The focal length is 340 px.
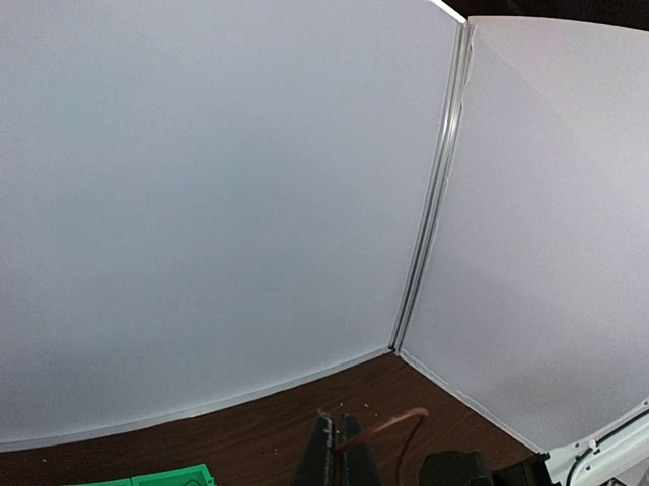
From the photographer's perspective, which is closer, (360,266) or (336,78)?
(336,78)

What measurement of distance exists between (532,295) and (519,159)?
308mm

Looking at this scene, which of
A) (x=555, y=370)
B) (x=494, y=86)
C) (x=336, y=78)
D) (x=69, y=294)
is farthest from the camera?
(x=494, y=86)

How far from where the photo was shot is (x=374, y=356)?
0.929 metres

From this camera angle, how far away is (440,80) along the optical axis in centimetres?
75.0

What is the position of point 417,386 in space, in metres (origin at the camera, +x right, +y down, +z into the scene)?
(0.216, 0.342, 0.816)

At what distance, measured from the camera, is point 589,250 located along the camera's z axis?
22.22 inches

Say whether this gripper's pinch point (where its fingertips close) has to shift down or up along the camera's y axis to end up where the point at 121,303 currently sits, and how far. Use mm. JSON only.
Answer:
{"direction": "down", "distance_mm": 29}

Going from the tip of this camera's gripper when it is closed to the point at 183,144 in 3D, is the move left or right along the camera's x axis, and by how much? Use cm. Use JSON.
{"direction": "left", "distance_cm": 22.9}

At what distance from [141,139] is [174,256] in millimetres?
198

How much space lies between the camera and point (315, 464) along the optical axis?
6.6 cm

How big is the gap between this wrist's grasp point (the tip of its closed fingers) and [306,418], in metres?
0.647

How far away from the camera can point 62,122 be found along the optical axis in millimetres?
341

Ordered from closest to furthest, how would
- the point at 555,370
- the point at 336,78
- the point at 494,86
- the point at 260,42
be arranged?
the point at 260,42, the point at 336,78, the point at 555,370, the point at 494,86

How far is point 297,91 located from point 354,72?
0.137 meters

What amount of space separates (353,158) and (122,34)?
1.586ft

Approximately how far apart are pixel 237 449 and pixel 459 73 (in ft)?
3.258

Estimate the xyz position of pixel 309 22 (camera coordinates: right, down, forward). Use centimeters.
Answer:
(-4.1, -40.6, 50.7)

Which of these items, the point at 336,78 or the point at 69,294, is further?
the point at 336,78

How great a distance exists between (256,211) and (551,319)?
0.655 meters

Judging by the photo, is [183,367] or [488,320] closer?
[183,367]

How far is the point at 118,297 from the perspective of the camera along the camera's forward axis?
1.564 feet

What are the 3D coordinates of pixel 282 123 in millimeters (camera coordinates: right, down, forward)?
(-87, -224, 554)

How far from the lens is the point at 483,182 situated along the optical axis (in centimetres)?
75.5

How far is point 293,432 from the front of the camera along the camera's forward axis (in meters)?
0.618

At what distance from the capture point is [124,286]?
1.569 feet

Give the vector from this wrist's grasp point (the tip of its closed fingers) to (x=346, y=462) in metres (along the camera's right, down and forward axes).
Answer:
(0.002, -0.005, -0.025)
